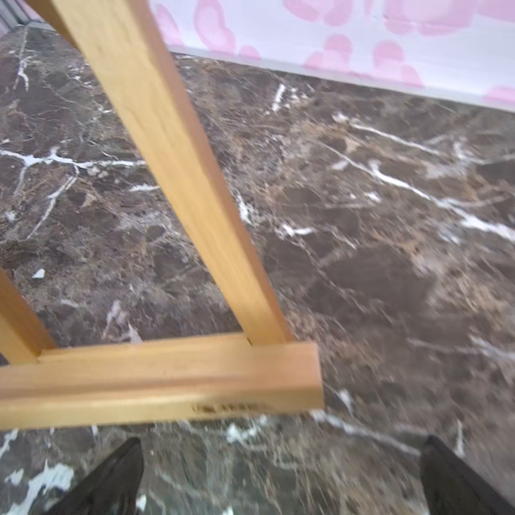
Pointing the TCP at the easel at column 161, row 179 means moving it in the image up.
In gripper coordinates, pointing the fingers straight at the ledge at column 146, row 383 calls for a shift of 0.07 metres to the left and 0.03 metres down.
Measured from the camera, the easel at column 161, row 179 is 0.10 metres away.
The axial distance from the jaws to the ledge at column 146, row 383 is 0.04 metres.
